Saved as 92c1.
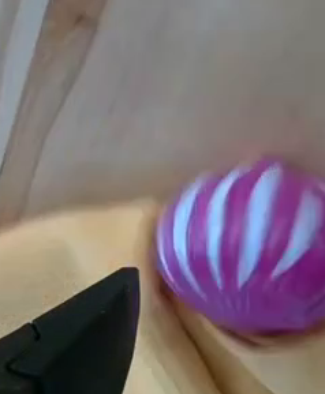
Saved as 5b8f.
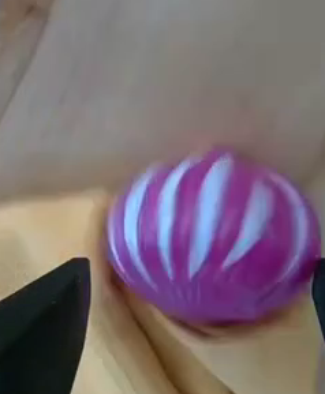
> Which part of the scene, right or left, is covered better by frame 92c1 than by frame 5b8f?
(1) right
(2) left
2
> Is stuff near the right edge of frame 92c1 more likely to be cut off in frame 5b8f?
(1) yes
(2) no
2
